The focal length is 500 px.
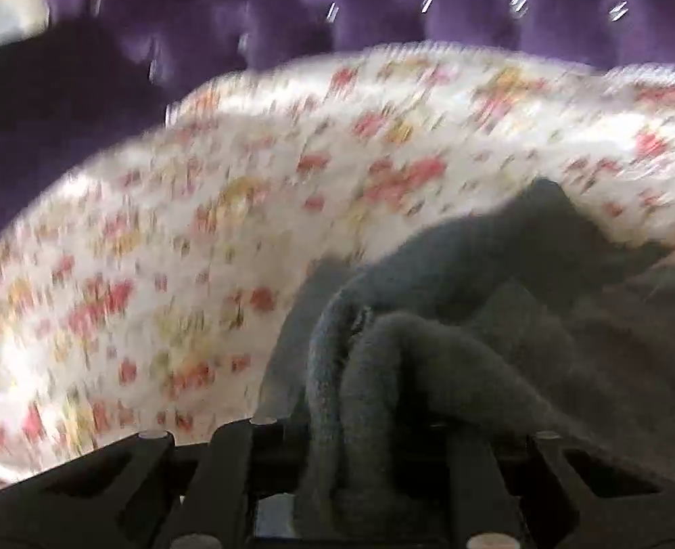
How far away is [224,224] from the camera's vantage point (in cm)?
32.4

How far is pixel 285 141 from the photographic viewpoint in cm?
38.4

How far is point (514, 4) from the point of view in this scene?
16.07 inches

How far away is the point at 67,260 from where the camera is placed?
1.162 feet

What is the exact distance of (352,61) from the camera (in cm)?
42.6

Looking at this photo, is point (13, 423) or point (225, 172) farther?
point (225, 172)

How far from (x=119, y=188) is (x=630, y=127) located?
1.327 feet

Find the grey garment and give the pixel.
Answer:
(579, 327)

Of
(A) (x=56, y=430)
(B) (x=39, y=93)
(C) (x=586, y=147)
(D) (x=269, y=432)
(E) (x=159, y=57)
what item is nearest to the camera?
(D) (x=269, y=432)

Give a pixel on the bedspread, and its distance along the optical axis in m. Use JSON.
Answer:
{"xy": [207, 246], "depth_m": 0.314}

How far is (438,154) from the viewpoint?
319 mm

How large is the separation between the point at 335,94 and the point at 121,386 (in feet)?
0.96

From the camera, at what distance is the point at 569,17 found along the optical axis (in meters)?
0.39

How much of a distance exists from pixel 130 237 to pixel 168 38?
0.987 ft

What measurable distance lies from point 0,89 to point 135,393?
1.325 ft

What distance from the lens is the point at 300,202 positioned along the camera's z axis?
1.044 ft

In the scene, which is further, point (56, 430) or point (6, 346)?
point (6, 346)

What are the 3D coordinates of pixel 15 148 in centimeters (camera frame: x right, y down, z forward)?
(-33.5, -13.1, 43.3)

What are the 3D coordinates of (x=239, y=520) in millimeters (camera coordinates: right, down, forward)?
(-14, 34, 62)
